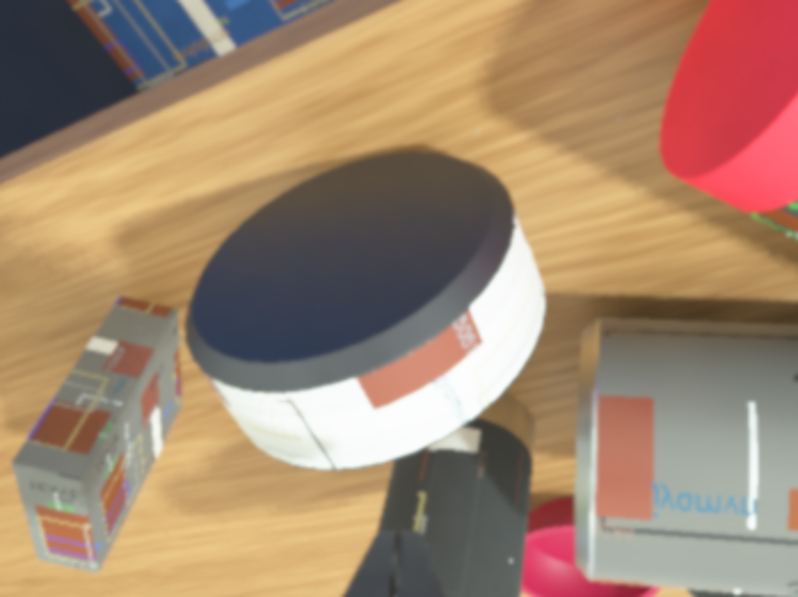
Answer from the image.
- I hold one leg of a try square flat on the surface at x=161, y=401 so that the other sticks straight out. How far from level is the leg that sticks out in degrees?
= 0
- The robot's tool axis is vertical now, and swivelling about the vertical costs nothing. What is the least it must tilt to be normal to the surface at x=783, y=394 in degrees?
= 77
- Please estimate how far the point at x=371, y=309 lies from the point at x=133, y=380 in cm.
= 12.1
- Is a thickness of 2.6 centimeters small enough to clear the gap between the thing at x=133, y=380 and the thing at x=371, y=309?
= yes
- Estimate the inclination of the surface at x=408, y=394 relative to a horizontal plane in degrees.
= 27
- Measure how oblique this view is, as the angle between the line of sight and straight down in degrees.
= 45
